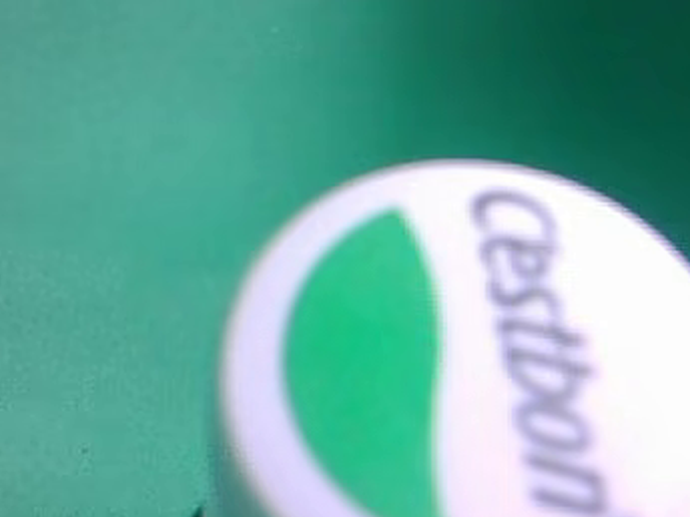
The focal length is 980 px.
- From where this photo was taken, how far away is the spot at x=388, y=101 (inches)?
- 12.4 inches
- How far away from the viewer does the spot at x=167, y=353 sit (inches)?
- 10.3 inches
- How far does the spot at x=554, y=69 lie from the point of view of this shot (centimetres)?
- 32.4 centimetres
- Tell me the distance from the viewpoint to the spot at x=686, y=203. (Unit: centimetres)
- 29.4 centimetres
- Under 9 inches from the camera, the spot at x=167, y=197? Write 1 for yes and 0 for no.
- 0
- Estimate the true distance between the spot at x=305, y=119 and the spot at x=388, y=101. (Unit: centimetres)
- 2.7 centimetres
